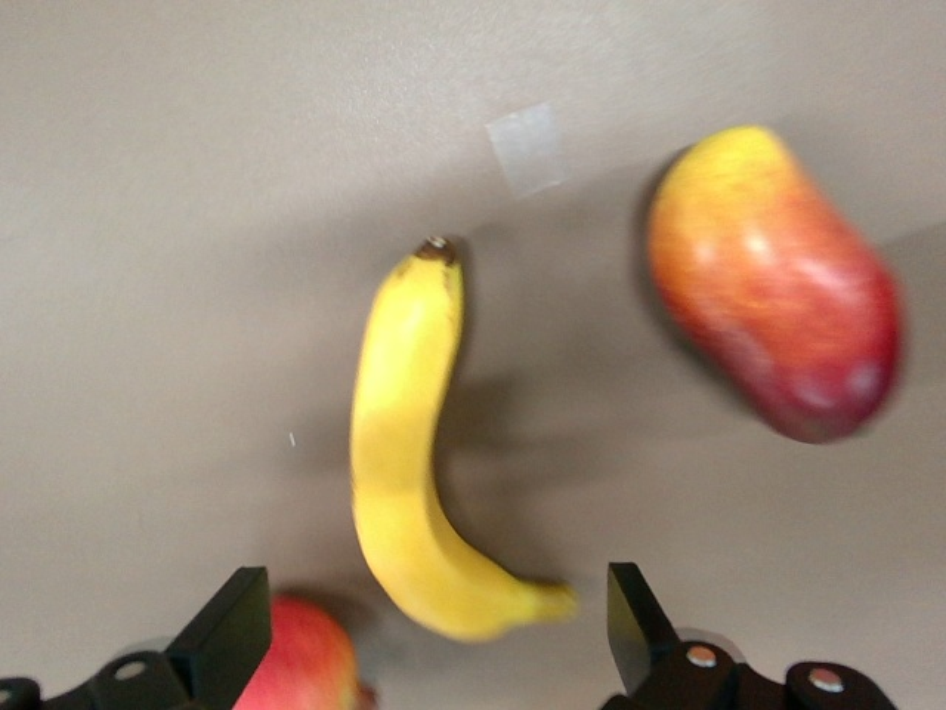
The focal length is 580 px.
> A person stands across from the camera looking straight at it. To that person, is the apple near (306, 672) on the right or left side of the elongated red-yellow fruit near (766, 277)?
right
> Was the camera aimed too far left to have the apple centred?
no
> Which side of the photo, top or bottom, should a crop start from so that the elongated red-yellow fruit near (766, 277) disappears before the banana?
top
> Suppose the elongated red-yellow fruit near (766, 277) stays put and the gripper edges left from the camera's view. Does the gap between them shrink?
no
